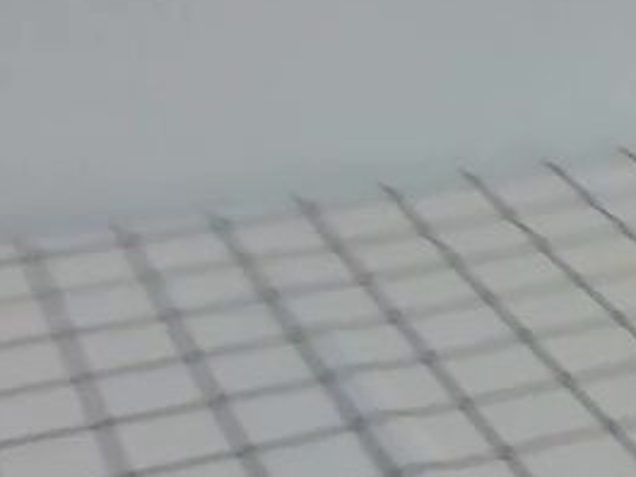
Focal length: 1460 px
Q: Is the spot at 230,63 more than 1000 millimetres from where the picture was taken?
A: no
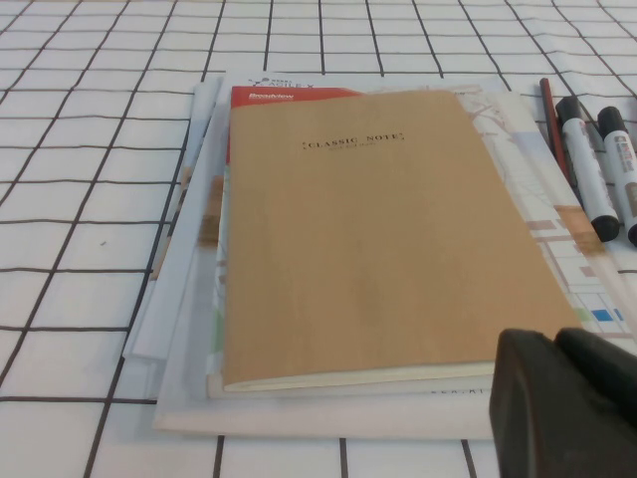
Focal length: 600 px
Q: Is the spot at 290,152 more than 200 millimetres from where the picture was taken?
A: yes
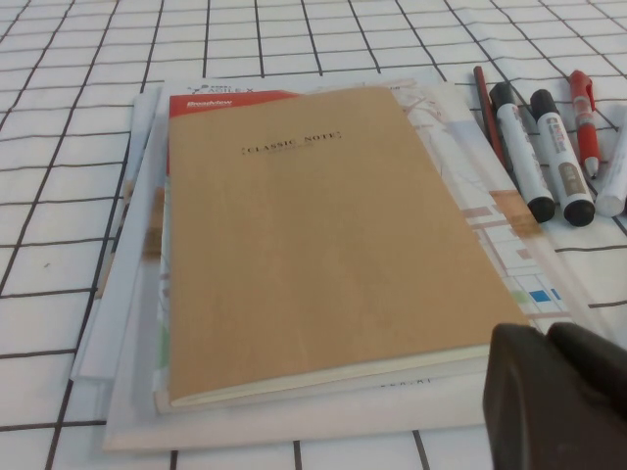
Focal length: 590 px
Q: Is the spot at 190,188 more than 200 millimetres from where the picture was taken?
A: yes
